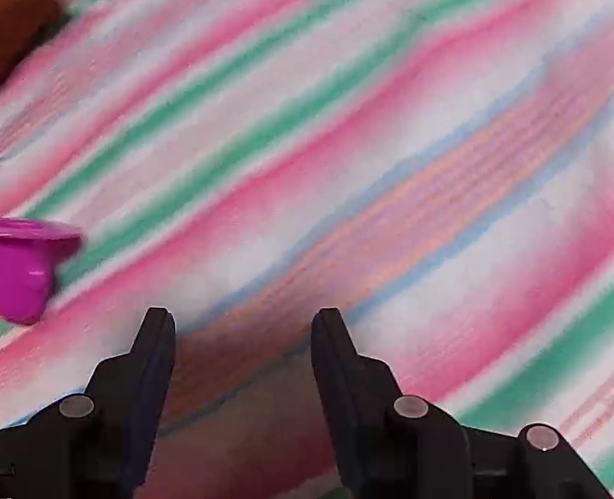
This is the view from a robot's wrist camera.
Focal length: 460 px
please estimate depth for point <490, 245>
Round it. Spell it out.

Fourteen centimetres.

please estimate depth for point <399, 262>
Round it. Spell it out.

Fifteen centimetres.

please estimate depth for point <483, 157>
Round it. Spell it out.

Fifteen centimetres.

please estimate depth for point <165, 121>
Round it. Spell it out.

Twenty centimetres.

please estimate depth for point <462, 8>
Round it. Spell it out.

Seventeen centimetres.

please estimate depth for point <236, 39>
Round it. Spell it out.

Twenty centimetres.

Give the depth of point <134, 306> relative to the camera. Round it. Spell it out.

Seventeen centimetres.

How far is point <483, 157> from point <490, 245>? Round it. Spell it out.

Three centimetres.

